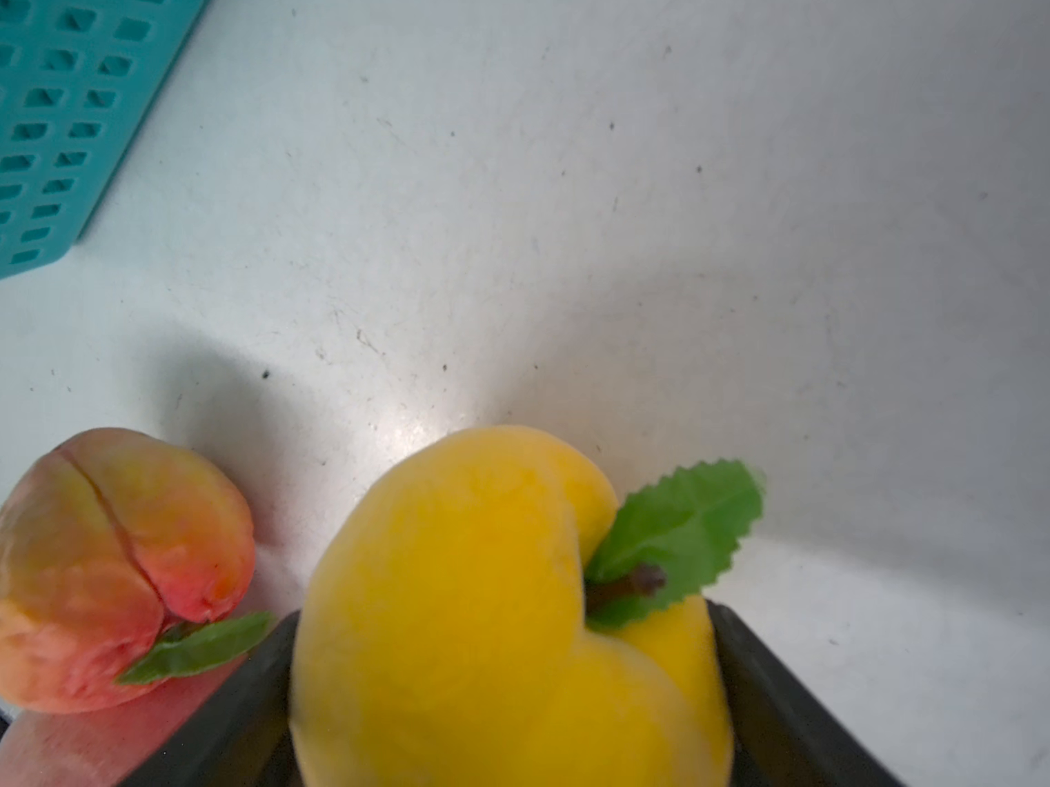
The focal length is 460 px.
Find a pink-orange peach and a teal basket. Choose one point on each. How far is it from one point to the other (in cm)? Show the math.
Pink-orange peach: pixel (117, 547), depth ~ 12.2 cm
Teal basket: pixel (21, 55), depth ~ 9.7 cm
Offset in the image plane ~ 10.5 cm
Depth offset = 12.2 - 9.7 = 2.5 cm
Straight-line distance = sqrt(offset in the image plane**2 + depth offset**2) = sqrt(10.5**2 + 2.5**2) = 10.8 cm
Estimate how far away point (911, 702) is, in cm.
10.6
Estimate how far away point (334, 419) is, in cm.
14.4
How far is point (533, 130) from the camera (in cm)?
10.2
